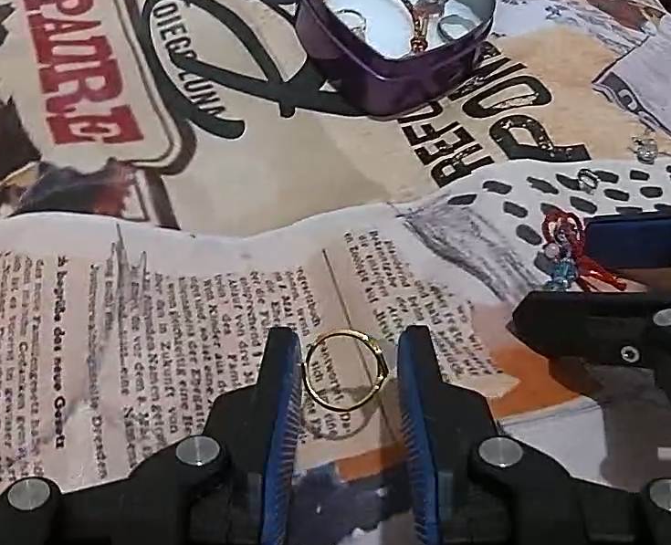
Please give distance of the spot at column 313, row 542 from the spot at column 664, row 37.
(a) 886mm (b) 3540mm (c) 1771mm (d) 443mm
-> d
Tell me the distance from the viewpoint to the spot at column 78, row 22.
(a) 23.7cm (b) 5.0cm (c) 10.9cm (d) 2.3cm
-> a
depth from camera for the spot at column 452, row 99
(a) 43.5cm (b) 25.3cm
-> b
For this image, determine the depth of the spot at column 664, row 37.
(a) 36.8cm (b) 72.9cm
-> a
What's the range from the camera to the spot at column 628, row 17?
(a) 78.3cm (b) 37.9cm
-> b
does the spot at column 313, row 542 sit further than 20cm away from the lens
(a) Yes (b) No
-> b
